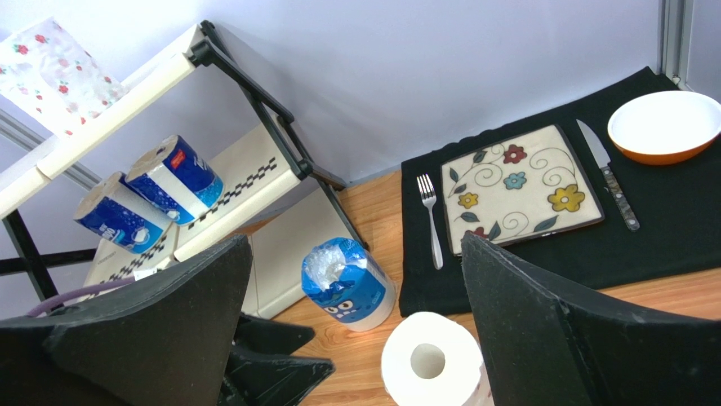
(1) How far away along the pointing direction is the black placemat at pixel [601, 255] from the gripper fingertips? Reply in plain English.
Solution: Approximately 0.156 meters.
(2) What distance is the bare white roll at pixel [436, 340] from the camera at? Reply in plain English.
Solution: About 0.393 meters.
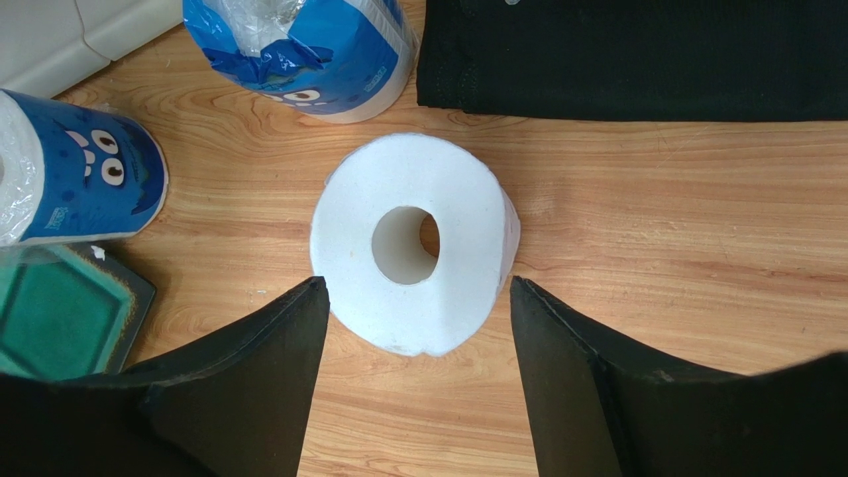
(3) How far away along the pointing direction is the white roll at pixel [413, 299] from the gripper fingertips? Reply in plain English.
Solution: Approximately 0.032 meters.
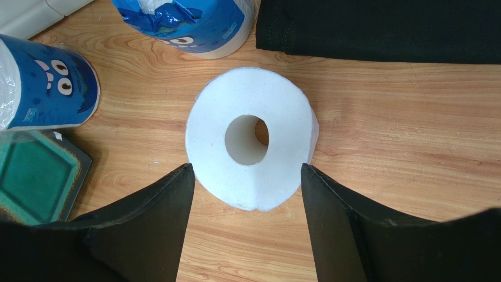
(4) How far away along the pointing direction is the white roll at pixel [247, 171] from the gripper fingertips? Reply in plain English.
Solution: Approximately 0.026 meters.
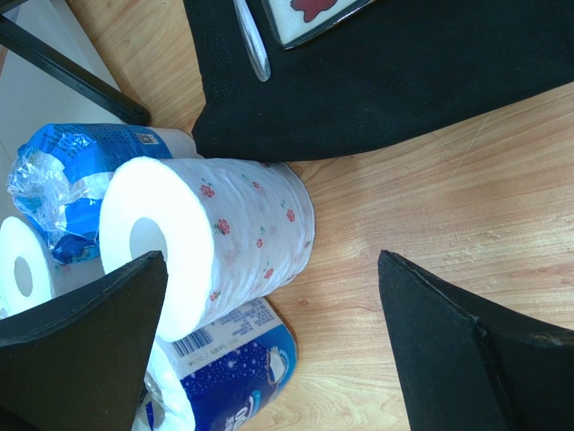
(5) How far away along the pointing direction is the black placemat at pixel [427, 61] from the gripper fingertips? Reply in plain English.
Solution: Approximately 0.128 meters.
